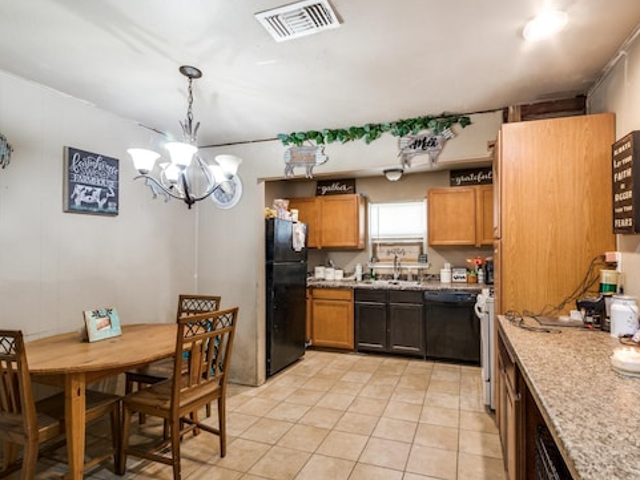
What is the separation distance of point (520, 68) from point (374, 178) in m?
2.82

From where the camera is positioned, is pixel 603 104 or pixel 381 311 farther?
pixel 381 311

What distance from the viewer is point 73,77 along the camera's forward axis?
247 centimetres

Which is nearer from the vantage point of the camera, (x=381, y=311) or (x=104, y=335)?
(x=104, y=335)

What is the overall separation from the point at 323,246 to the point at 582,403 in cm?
392

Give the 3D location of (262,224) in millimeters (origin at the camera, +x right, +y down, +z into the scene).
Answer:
(-570, -166, 3546)

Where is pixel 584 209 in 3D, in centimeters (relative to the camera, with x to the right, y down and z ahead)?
(165, -19, 181)

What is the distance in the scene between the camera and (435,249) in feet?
14.4

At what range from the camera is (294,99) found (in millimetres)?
2586

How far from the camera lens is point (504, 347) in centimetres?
181

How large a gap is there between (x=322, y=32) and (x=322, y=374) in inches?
125

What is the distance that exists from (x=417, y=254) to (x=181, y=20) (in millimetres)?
3727

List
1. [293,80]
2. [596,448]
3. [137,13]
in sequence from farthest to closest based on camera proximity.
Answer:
[293,80], [137,13], [596,448]

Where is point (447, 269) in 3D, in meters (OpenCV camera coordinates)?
(1.74, 0.40, 4.15)

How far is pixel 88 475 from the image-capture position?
2159mm

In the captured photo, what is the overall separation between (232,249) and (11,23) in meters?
2.20

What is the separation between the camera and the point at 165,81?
2.43 metres

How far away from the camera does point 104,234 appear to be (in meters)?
3.02

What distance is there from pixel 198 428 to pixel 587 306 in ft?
8.80

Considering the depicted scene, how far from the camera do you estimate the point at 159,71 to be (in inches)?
90.1

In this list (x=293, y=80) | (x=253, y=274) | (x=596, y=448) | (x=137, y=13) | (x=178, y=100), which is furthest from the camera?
(x=253, y=274)

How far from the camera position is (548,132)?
6.23ft

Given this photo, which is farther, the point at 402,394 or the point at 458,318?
the point at 458,318
